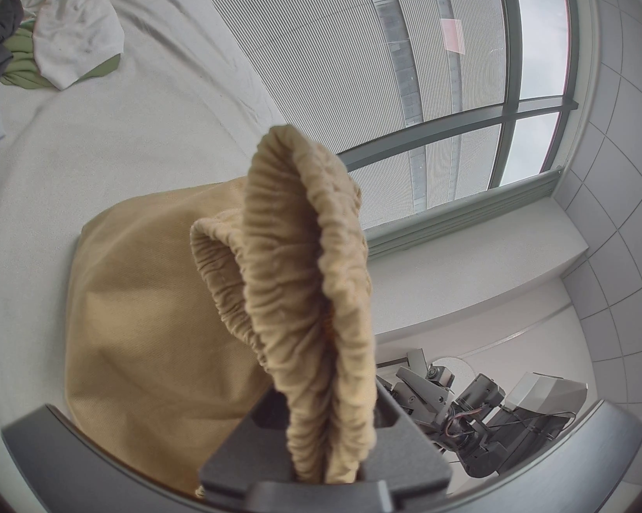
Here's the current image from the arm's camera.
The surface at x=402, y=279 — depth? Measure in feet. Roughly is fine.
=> 6 feet
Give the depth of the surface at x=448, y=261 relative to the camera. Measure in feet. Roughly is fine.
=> 6 feet
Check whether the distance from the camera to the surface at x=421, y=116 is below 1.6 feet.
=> no
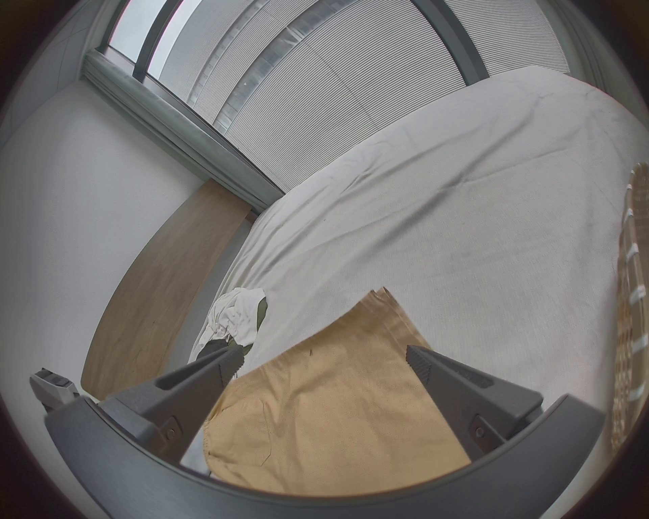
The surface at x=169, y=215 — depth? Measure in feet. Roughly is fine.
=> 3 feet
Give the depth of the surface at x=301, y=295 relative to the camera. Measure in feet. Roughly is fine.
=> 1 foot
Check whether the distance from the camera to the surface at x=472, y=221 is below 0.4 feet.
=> no
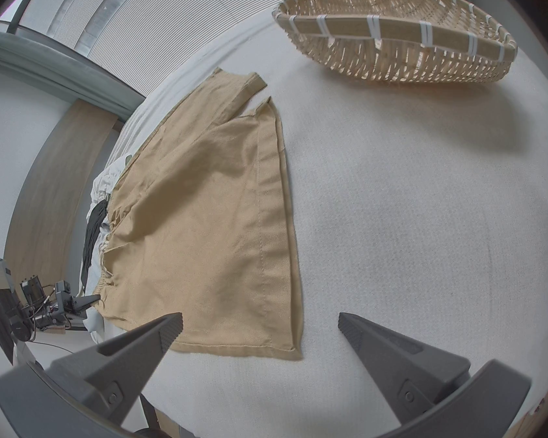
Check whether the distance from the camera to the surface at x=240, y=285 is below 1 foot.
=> yes
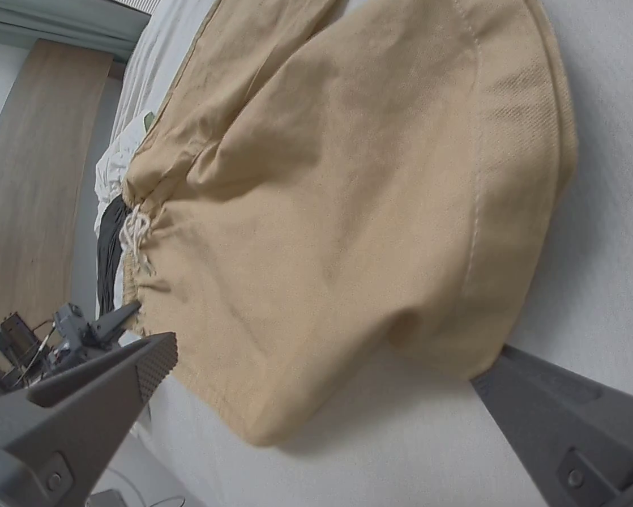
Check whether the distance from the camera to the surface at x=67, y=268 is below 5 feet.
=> yes
